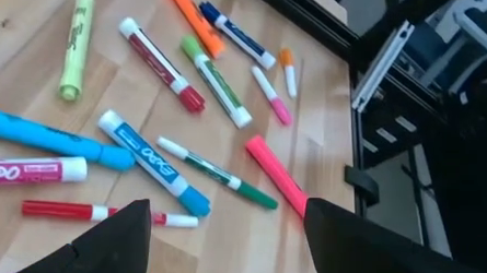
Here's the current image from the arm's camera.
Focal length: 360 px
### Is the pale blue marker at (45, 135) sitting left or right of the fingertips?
left

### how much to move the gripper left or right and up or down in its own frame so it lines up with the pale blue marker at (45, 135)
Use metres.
0.124 to the left; 0.020 down

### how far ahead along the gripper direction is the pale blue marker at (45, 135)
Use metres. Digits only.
0.152

